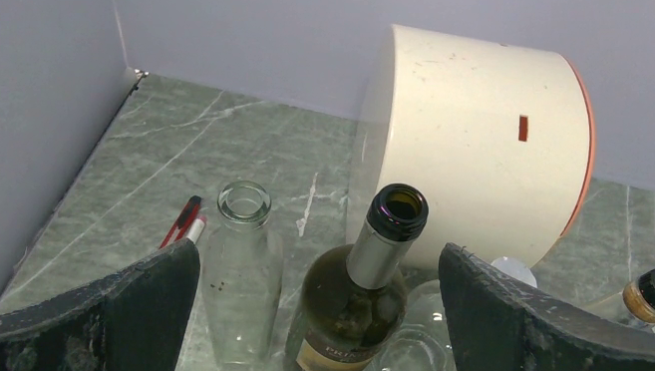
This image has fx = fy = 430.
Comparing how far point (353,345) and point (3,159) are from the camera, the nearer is point (353,345).
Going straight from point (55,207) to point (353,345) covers seventeen inches.
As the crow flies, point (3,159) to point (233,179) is ten inches.
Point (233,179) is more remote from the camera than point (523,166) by nine inches.
